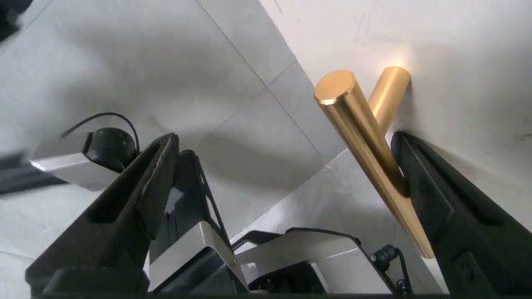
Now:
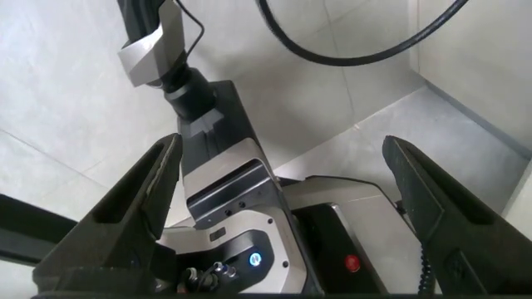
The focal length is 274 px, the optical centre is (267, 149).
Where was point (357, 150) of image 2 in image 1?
[330, 193]
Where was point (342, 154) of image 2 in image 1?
[316, 198]
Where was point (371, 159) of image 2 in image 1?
[343, 202]
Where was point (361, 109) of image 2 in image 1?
[327, 151]
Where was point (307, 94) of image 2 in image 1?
[266, 148]
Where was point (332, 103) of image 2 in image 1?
[295, 151]
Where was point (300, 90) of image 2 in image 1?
[258, 146]
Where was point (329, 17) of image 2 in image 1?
[266, 79]
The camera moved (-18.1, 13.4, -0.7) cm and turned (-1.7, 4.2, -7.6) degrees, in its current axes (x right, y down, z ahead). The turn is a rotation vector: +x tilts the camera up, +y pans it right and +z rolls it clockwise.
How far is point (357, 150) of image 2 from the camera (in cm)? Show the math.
In image 1: (330, 193)
Lens distortion: small
With the camera's turn undone = (330, 193) rotated by (1.7, -4.2, 7.6) degrees = (303, 191)
Parallax in x = 303 - 357 = -54 px
Pixels from centre = 303 - 267 = 36 px
Depth = (focal length * move right - pixels from centre * move ahead) / parallax = (274 * (-18.1) - 36 * (-0.7)) / (-54) = (-4959.4 - (-25.2)) / (-54) = -4934.2 / (-54) = 91.4 cm
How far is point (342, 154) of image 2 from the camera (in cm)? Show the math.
In image 1: (316, 198)
Lens distortion: small
With the camera's turn undone = (316, 198) rotated by (1.7, -4.2, 7.6) degrees = (289, 194)
Parallax in x = 289 - 342 = -53 px
Pixels from centre = 289 - 267 = 22 px
Depth = (focal length * move right - pixels from centre * move ahead) / parallax = (274 * (-18.1) - 22 * (-0.7)) / (-53) = (-4959.4 - (-15.4)) / (-53) = -4944 / (-53) = 93.3 cm
